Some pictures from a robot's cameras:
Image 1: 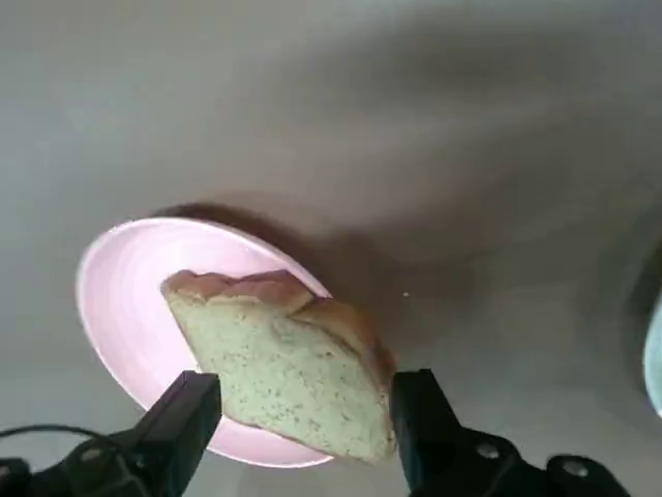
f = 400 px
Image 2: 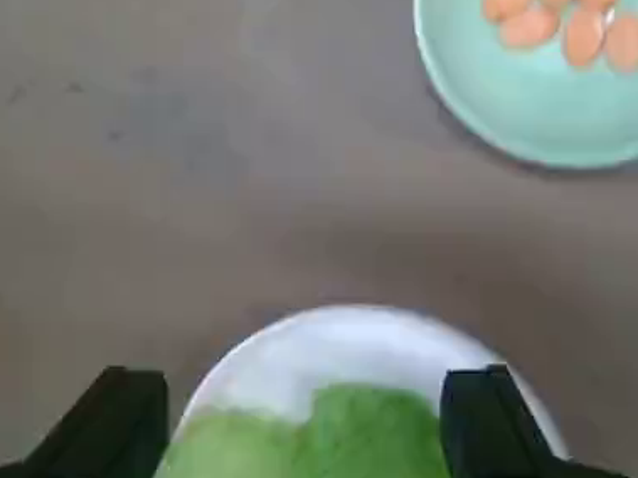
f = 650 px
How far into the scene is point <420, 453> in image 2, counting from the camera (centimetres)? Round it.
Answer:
30 cm.
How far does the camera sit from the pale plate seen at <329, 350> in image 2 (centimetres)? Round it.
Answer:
31 cm.
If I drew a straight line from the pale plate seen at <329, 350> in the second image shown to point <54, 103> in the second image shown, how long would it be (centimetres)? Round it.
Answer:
19 cm.
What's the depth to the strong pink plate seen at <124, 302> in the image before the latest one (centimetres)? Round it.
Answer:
27 cm.
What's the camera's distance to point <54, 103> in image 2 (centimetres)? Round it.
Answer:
33 cm.
